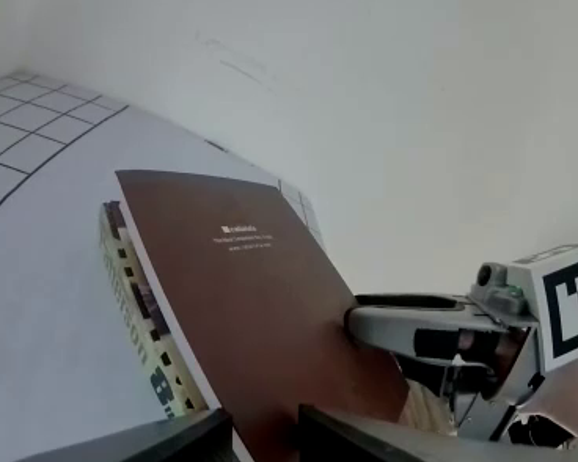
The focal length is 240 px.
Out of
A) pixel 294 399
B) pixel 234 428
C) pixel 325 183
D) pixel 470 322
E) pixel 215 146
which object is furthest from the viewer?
pixel 325 183

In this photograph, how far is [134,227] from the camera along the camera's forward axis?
0.358 feet

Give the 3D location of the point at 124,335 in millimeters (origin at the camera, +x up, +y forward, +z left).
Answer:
(-64, 123, 108)

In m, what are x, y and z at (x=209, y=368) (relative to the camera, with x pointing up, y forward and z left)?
(-0.057, 0.085, 0.033)

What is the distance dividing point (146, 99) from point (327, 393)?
0.466 metres

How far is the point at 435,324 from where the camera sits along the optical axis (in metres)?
0.129

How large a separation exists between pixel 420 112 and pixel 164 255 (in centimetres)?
50.1

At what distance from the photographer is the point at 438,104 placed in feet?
1.366

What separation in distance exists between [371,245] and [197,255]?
0.572m

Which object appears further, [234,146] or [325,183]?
[325,183]

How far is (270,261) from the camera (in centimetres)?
14.4

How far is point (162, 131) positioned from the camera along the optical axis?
341 mm

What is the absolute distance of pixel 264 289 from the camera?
127mm

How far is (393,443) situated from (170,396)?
0.108 metres

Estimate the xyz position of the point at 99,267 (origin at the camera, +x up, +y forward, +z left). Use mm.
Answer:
(-20, 144, 140)

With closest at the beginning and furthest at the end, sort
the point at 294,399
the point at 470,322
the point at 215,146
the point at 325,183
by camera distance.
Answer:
the point at 294,399 < the point at 470,322 < the point at 215,146 < the point at 325,183

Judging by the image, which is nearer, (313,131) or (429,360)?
(429,360)

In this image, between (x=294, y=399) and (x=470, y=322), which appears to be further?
(x=470, y=322)

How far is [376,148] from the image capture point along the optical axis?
46.4cm

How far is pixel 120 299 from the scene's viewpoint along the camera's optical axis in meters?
0.129

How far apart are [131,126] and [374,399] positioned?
0.426 meters

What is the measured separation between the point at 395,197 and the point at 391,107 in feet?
0.644

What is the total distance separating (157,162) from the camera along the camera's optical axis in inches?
10.97
